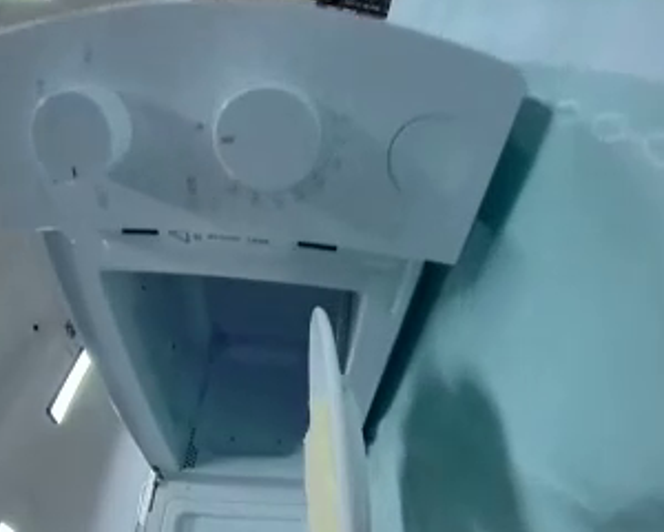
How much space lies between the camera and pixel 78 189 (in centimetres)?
13.2

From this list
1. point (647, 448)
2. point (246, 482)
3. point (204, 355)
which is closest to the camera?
point (647, 448)

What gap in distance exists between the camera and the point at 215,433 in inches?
15.18

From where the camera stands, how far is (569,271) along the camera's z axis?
0.104m

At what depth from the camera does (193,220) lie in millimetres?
148

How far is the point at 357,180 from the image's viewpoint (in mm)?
141

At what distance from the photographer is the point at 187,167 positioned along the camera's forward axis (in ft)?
0.440

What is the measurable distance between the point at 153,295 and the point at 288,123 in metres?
0.246

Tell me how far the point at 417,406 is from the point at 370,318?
0.228ft

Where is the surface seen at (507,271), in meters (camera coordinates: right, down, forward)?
(0.078, -0.001, 0.142)

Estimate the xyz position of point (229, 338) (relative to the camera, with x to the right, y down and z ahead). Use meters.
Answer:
(-0.170, 0.111, 0.530)

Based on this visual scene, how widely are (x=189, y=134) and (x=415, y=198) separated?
3.64 inches

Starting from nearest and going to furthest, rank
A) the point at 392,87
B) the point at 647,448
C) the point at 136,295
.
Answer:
the point at 647,448, the point at 392,87, the point at 136,295

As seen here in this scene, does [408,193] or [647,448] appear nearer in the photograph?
[647,448]

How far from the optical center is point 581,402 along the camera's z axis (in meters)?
0.083

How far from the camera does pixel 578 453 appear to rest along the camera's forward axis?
7.6 centimetres

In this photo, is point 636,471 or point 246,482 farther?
point 246,482

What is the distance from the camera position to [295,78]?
0.121 metres

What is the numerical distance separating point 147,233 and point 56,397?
3.178m

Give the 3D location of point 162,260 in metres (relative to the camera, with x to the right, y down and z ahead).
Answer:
(-0.097, -0.007, 0.190)

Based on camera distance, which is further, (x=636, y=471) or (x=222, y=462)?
(x=222, y=462)

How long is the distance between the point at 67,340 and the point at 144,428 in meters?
4.200

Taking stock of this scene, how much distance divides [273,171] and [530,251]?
10.5 cm
